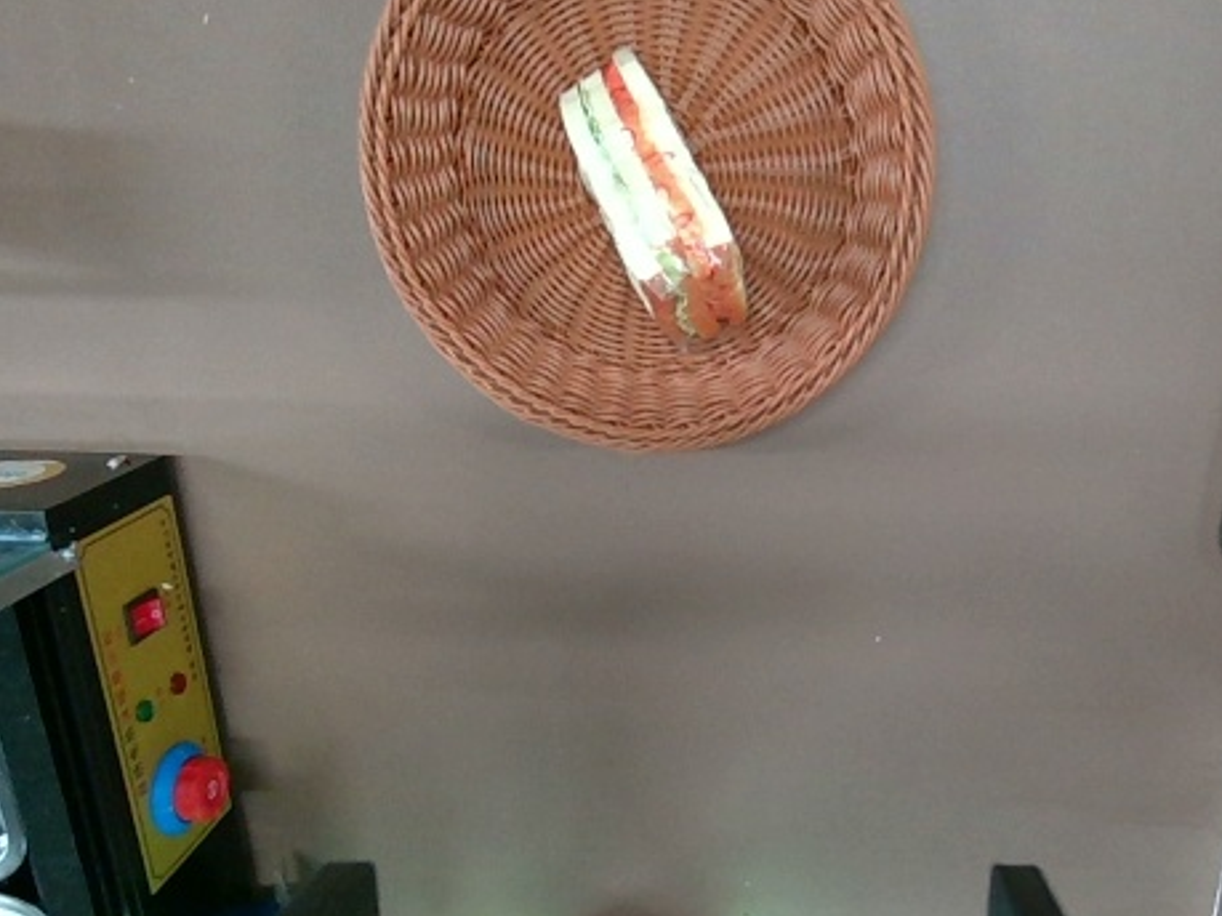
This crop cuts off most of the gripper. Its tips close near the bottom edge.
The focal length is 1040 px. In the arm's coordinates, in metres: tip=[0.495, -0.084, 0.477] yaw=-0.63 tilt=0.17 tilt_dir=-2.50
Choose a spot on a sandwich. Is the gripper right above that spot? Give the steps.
Sandwich: pixel (656, 193)
Spot straight below the gripper: (780, 393)
Offset right in the picture ≈ -0.056 m
Offset up in the picture ≈ 0.106 m
Picture right, in the arm's axes = (cos(yaw), sin(yaw)) = (cos(-0.63), sin(-0.63)) = (0.808, -0.589)
Picture up, in the arm's axes = (-sin(yaw), cos(yaw)) = (0.589, 0.808)
Move = offset right * picture right + offset up * picture up = -0.056 * (0.808, -0.589) + 0.106 * (0.589, 0.808) = (0.017, 0.119) m
Goal = tip + move = (0.495, -0.084) + (0.017, 0.119) = (0.512, 0.035) m
Distance to move = sqrt(0.017^2 + 0.119^2) = 0.120 m
Lined up (within 0.02 m)? 0.120 >= 0.02, so no
